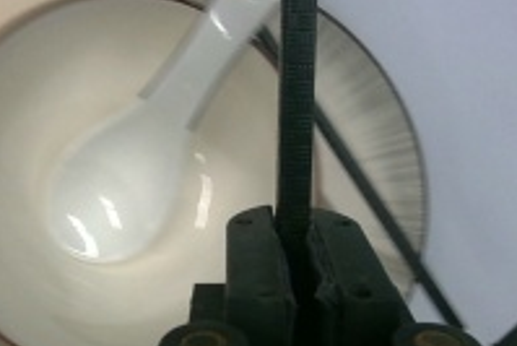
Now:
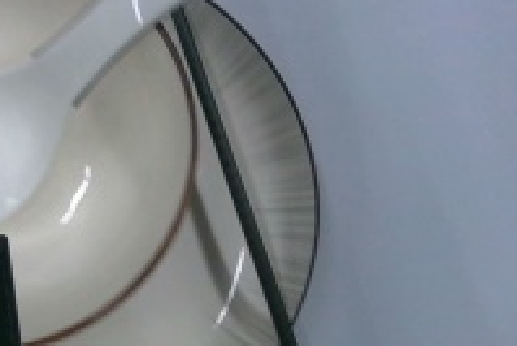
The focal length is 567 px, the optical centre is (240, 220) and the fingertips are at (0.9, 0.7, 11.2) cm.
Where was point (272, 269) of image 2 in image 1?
[388, 211]
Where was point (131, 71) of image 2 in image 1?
[230, 83]
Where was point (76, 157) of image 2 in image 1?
[193, 171]
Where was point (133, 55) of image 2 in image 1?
[234, 73]
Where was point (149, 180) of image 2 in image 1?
[264, 166]
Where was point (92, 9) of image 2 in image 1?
[189, 43]
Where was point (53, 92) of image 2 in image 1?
[167, 123]
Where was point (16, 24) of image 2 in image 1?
[115, 71]
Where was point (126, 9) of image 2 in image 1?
[218, 33]
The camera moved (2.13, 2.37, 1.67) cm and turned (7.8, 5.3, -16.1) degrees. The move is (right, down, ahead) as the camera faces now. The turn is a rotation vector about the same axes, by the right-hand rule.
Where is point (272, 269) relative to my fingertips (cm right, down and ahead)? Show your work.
Match in image 1: (388, 211)
Lens distortion: small
Corrected for the turn = (388, 211) rotated by (-7.8, -5.3, 16.1) degrees = (321, 321)
Shift in y = 321 - 269 = 52 px
Pixels from centre = 321 - 220 = 101 px
Depth = (focal length * move down - pixels from centre * move ahead) / shift = (567 * 2.37 - 101 * 1.67) / 52 = (1343.79 - 168.67) / 52 = 1175.12 / 52 = 22.6 cm
Right of the camera = (x - centre x) * depth / focal length = (272 - 240) * 22.6 / 567 = 1.3 cm
Down from the camera = (y - centre y) * depth / focal length = (269 - 220) * 22.6 / 567 = 2.0 cm
Offset = (right, down, depth) - fingertips = (1.3, 2.0, 22.6) - (0.9, 0.7, 11.2) = (0.4, 1.3, 11.4) cm
Is that point where the fingertips would close? no
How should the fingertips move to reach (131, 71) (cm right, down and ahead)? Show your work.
Match in image 1: (230, 83)
Lens distortion: small
Corrected for the turn = (230, 83) rotated by (-7.8, -5.3, 16.1) degrees = (206, 157)
Shift in y = 157 - 71 = 86 px
Pixels from centre = 157 - 220 = -63 px
Depth = (focal length * move down - pixels from centre * move ahead) / shift = (567 * 2.37 - (-63) * 1.67) / 86 = (1343.79 - (-105.21)) / 86 = 1449 / 86 = 16.8 cm
Right of the camera = (x - centre x) * depth / focal length = (131 - 240) * 16.8 / 567 = -3.2 cm
Down from the camera = (y - centre y) * depth / focal length = (71 - 220) * 16.8 / 567 = -4.4 cm
Offset = (right, down, depth) - fingertips = (-3.2, -4.4, 16.8) - (0.9, 0.7, 11.2) = (-4.1, -5.1, 5.6) cm
Is that point where the fingertips would close? no
